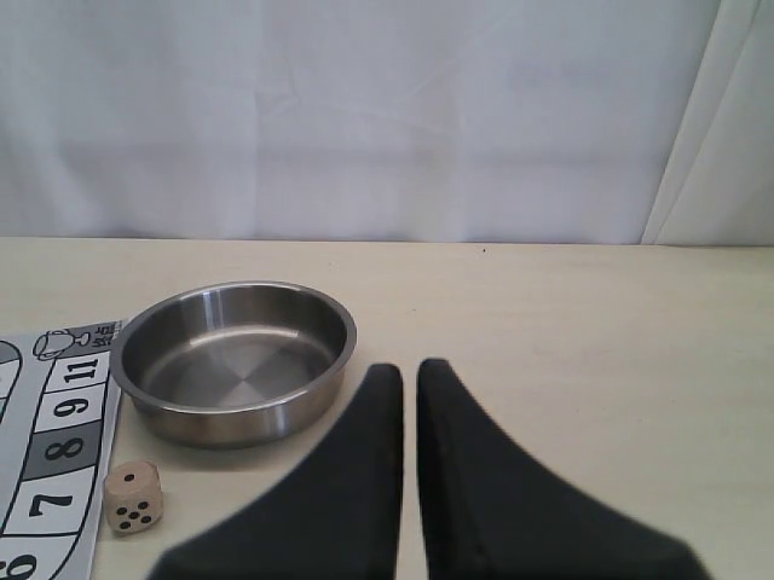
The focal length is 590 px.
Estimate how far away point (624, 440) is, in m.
0.430
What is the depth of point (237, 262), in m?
0.679
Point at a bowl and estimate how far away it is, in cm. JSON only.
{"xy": [232, 365], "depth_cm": 49.7}
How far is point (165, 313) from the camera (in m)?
0.499
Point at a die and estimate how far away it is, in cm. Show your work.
Position in the image: (133, 502)
Edges: (125, 463), (140, 531)
Size in the image = √((140 - 125)² + (531 - 463)²) = 70 px
Actual size ≈ 4.0 cm
Distance from the camera = focal length · actual size / size in the image = 590 · 4.0 / 70 = 33.7 cm
